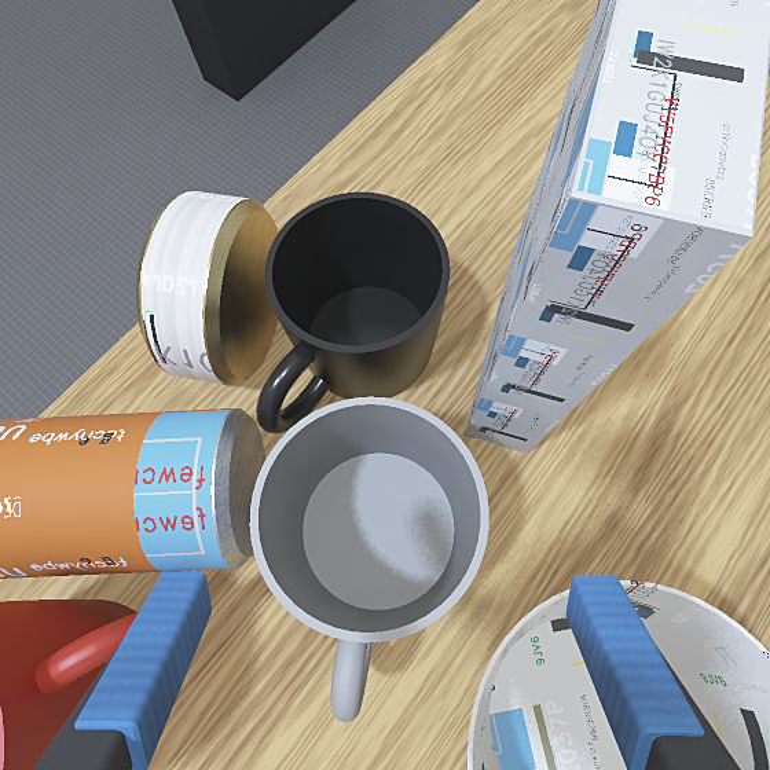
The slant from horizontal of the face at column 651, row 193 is 0 degrees.
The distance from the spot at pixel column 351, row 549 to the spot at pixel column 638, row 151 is 20 centimetres.
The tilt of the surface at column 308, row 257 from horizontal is 88 degrees.
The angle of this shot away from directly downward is 20 degrees.
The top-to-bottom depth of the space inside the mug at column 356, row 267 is 7 centimetres.
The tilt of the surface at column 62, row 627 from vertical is 1 degree.
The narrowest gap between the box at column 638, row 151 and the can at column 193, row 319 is 11 centimetres.
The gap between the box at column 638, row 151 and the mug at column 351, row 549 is 2 centimetres.
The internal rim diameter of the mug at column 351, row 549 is 7 centimetres.
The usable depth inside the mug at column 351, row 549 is 7 centimetres.
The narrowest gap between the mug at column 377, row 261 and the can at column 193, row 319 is 1 centimetre.
